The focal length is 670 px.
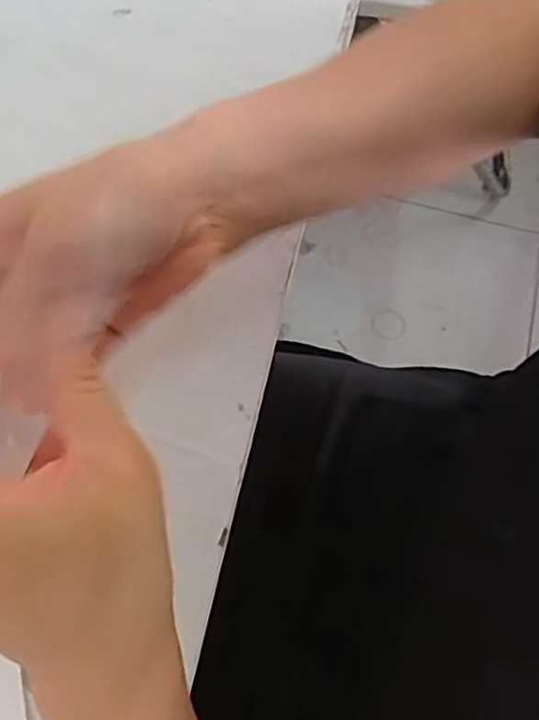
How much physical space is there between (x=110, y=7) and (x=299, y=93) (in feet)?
0.563

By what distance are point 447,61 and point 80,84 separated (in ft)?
0.605

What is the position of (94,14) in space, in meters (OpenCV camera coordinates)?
(-0.100, -0.195, 0.362)

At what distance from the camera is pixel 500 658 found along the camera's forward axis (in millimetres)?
396

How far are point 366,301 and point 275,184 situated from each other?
2.938ft

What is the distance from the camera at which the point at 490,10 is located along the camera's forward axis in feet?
1.038

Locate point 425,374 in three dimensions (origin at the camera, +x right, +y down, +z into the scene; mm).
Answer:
(123, 11, 595)

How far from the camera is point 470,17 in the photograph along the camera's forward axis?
31.3cm

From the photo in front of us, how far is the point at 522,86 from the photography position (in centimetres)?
32.1

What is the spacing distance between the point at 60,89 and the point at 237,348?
172 mm

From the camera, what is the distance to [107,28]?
36.1 cm

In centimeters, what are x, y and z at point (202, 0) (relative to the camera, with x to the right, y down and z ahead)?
(-4.1, -20.5, 37.8)

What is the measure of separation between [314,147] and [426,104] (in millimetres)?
63

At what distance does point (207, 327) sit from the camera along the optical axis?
32.4 centimetres

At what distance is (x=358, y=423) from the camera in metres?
0.475

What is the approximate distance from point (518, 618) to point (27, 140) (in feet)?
1.225

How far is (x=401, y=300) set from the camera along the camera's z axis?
1.149m

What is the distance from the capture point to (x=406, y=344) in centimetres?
114.0
